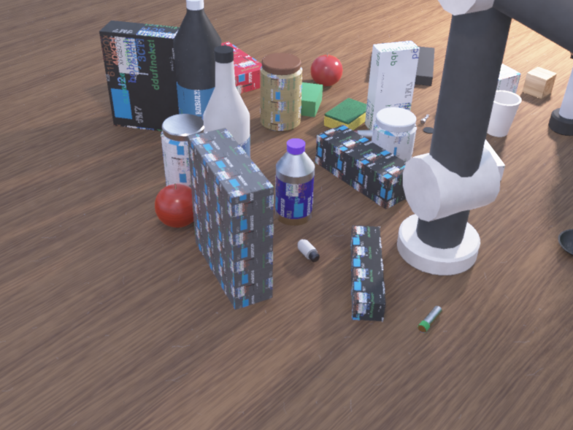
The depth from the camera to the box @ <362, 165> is 1.217m.
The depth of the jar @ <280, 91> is 1.363m.
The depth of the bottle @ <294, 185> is 1.117m.
